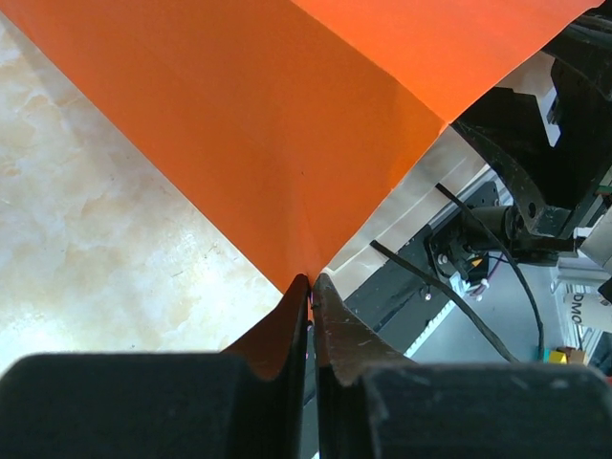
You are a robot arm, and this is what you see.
Give the depth of the spot at x=417, y=186 relative to the camera. Use inches. 20.2 inches
Looking at this photo, what's the depth of the spot at x=523, y=108? Use inches. 9.2 inches
Would you say the spot at x=389, y=72 lies more than 6.3 inches from where the camera is? (yes/no) No
Which is more close to camera, the spot at x=542, y=225 or the spot at x=139, y=290? The spot at x=542, y=225
From this vantage point, how far off is the spot at x=200, y=276? Use inches. 12.9 inches
Quick one: depth of the spot at x=0, y=270? Use inches. 9.6 inches
What's the 3D distance the spot at x=523, y=108 to the spot at x=542, y=225? Use inches. 3.0 inches
